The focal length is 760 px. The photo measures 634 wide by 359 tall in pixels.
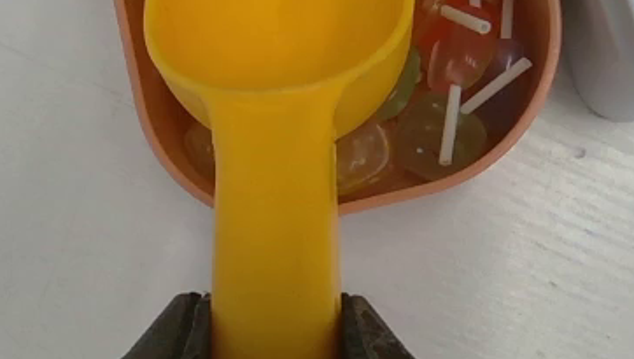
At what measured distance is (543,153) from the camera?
21.1cm

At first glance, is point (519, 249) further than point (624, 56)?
Yes

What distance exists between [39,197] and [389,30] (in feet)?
0.461

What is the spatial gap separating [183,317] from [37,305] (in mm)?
132

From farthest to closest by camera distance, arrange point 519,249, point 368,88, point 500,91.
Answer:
point 519,249, point 500,91, point 368,88

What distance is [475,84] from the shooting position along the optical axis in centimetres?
19.0

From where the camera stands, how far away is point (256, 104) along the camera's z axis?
133 millimetres

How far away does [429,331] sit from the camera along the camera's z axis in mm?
215

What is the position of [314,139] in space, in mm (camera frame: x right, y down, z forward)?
(-1, -7, 131)

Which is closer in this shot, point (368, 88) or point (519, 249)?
point (368, 88)

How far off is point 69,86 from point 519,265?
14.6 centimetres

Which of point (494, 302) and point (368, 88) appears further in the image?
point (494, 302)

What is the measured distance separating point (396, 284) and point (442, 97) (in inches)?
2.23

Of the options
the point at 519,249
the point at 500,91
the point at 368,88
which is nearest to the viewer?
the point at 368,88

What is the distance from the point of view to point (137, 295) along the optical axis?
23.1cm

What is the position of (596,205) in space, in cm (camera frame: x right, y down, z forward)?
(7.5, 0.7, 20.8)

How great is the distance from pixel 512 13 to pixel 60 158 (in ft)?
0.464

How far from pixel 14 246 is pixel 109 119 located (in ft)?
0.169

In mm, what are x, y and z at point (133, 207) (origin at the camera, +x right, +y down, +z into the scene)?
(-57, 9, 232)

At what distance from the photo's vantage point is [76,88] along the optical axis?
0.780 ft

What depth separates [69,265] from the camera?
0.774ft

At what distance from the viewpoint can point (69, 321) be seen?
0.235 m

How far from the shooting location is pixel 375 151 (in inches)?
7.81
